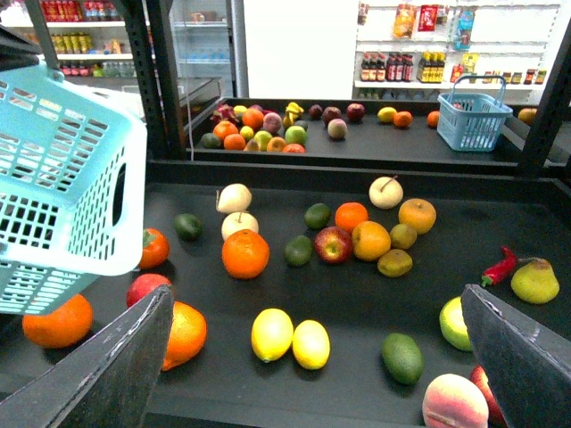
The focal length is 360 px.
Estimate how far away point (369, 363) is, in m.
0.552
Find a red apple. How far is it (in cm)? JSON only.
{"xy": [332, 243], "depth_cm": 74.0}
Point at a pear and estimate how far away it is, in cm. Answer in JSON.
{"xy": [535, 279], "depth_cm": 62.4}
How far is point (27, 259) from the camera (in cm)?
31.6
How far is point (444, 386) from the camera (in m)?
0.449
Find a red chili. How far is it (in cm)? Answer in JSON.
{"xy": [499, 266], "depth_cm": 70.5}
